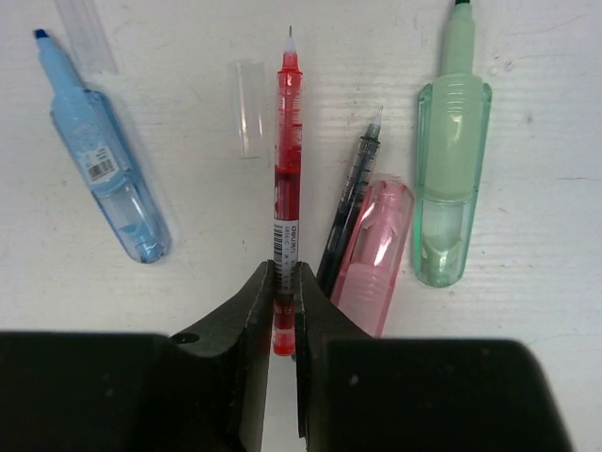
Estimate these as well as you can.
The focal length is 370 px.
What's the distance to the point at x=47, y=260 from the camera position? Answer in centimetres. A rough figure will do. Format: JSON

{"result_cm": 20}

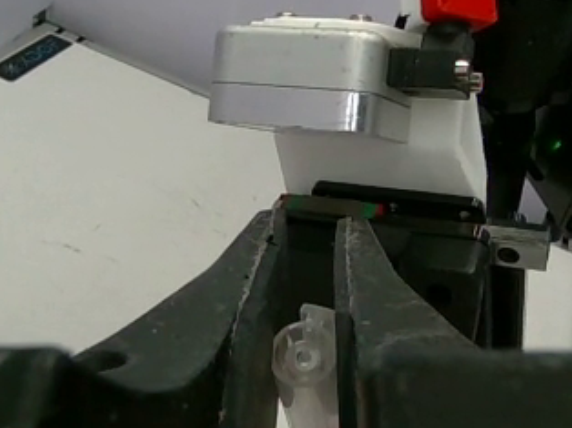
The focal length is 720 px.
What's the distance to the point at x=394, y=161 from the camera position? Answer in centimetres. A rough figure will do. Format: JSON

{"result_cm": 18}

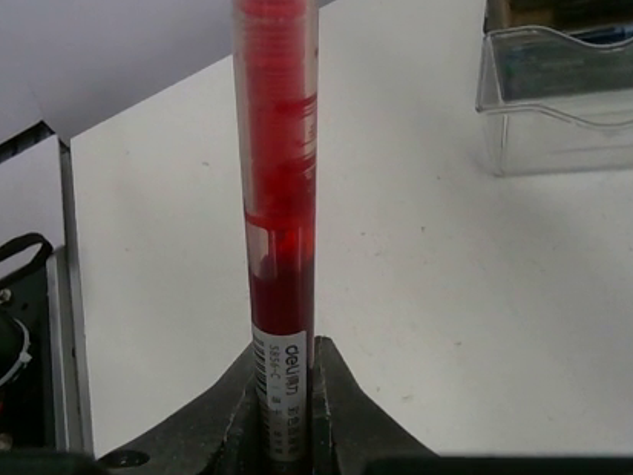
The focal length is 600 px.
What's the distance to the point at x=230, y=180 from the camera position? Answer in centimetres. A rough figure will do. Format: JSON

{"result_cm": 52}

